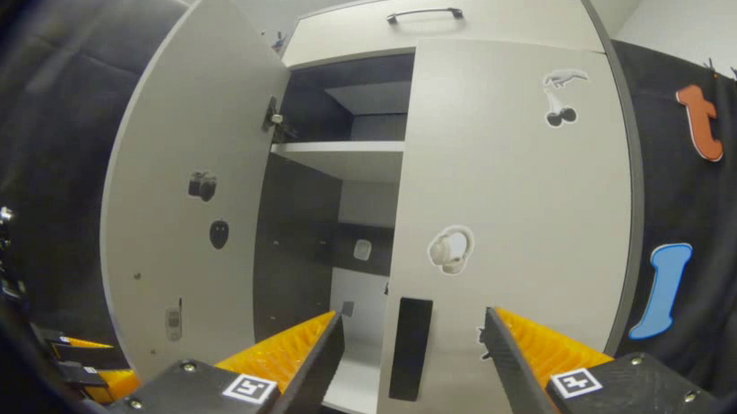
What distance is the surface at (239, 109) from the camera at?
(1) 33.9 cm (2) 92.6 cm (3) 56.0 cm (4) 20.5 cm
(1) 33.9 cm
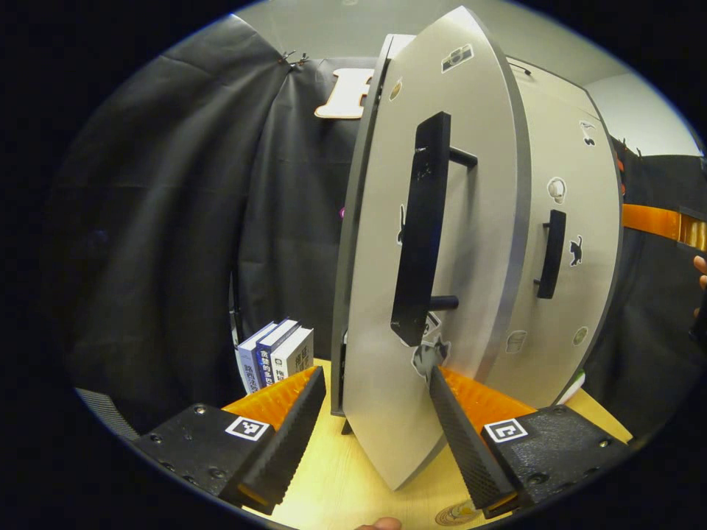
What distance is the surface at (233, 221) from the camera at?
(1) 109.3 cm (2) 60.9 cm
(2) 60.9 cm
